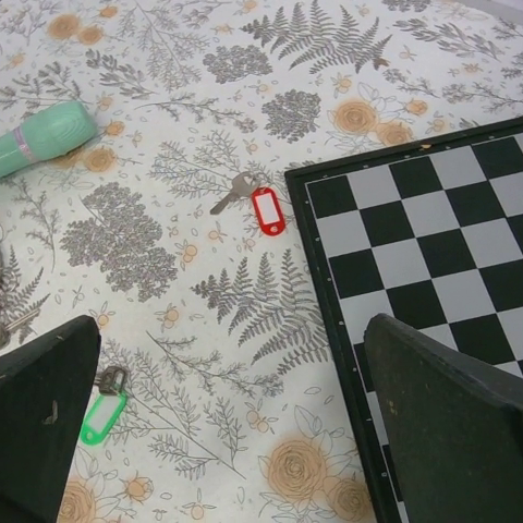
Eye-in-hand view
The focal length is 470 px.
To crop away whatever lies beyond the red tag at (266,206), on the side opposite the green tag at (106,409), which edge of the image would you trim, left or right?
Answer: right
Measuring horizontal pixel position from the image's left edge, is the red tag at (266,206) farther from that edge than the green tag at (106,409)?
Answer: yes
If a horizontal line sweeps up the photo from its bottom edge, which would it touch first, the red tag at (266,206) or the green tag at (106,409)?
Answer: the green tag
